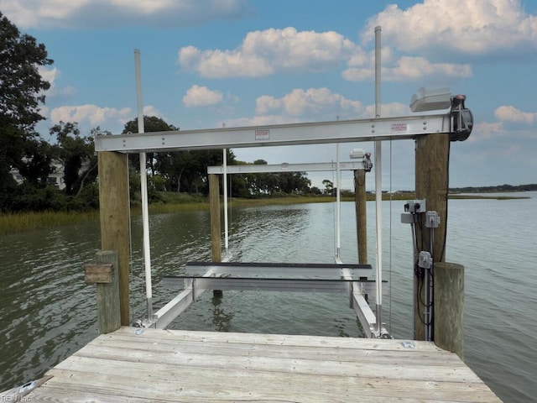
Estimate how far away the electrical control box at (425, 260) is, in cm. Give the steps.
Edges: (425, 251), (425, 269)
True span ≈ 17.0 cm
Apparent span = 269 - 251 = 18 px
Focal length ≈ 330 px
Depth = focal length × true span / apparent span = 330 × 17.0 / 18 = 311.7 cm
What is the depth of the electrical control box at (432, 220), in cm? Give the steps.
Edges: (432, 210), (432, 228)
True span ≈ 16.5 cm
Apparent span = 228 - 210 = 18 px
Depth = focal length × true span / apparent span = 330 × 16.5 / 18 = 302.5 cm
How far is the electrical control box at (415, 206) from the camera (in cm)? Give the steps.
Edges: (404, 206), (426, 205)
True span ≈ 21.5 cm
Apparent span = √((426 - 404)² + (206 - 205)²) = 22 px
Depth = focal length × true span / apparent span = 330 × 21.5 / 22 = 322.5 cm
